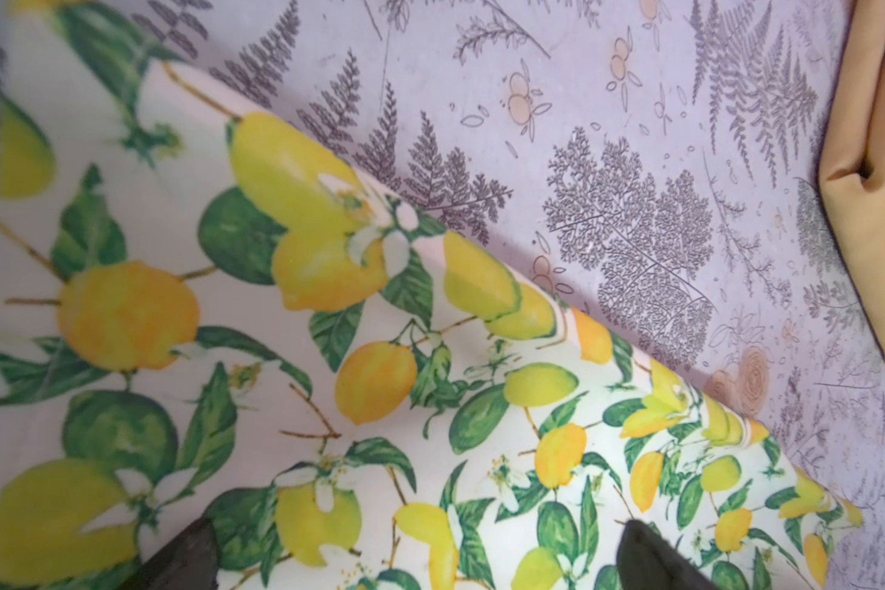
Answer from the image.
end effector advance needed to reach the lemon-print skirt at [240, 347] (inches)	0.8
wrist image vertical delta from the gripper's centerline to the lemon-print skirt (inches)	up 1.4
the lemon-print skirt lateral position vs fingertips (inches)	left 1.7
